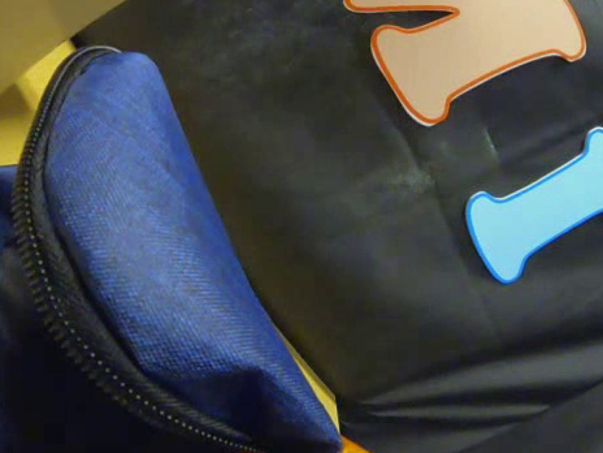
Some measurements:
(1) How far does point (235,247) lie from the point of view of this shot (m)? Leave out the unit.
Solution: 0.600
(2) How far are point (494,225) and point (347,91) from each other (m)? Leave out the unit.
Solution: 0.296
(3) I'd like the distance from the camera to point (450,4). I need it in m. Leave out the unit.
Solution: 0.443
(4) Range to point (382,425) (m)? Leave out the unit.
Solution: 0.687
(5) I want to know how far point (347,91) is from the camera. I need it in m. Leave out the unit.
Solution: 0.508
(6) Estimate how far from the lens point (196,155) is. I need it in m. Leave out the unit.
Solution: 0.557
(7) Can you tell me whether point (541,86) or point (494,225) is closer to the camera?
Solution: point (541,86)
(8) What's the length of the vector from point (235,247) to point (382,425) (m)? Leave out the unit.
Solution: 0.464
